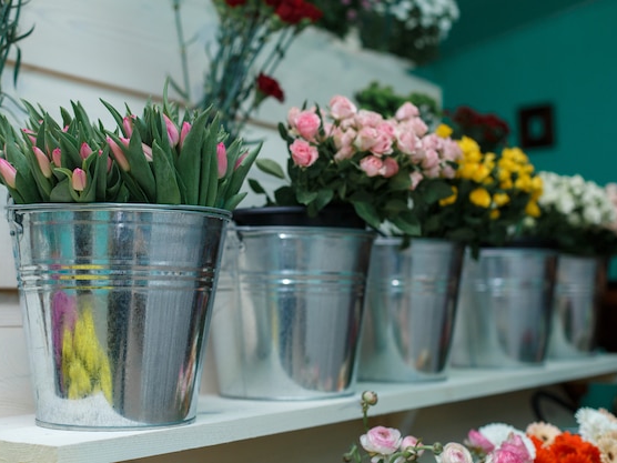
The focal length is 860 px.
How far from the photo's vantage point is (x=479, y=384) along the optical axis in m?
1.40

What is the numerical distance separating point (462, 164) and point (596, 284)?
0.66 m

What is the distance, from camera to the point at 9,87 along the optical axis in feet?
3.80

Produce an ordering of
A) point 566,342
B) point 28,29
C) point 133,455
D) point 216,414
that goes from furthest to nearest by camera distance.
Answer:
1. point 566,342
2. point 28,29
3. point 216,414
4. point 133,455

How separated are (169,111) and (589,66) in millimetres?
2806

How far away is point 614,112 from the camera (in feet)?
10.7

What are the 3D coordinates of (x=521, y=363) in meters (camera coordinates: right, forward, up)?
(0.41, 1.63, -0.25)

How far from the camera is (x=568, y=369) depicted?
1.68 m

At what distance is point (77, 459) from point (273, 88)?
28.6 inches

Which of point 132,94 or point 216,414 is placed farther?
point 132,94

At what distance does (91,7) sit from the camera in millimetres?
1307

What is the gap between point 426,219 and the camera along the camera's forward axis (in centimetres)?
136

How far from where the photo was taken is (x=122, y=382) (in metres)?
0.85

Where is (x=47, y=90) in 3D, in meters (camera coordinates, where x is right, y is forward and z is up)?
(-0.37, 1.21, 0.20)

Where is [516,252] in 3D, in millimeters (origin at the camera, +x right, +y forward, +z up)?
(394, 1616, -40)

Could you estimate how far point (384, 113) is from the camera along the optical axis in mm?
1601

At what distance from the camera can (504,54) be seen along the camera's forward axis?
3644 millimetres

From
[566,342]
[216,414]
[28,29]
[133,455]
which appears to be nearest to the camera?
[133,455]

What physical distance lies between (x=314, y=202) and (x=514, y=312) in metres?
0.67

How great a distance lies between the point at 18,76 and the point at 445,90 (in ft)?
9.59

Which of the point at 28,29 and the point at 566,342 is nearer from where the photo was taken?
the point at 28,29

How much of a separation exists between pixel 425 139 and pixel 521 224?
82 cm
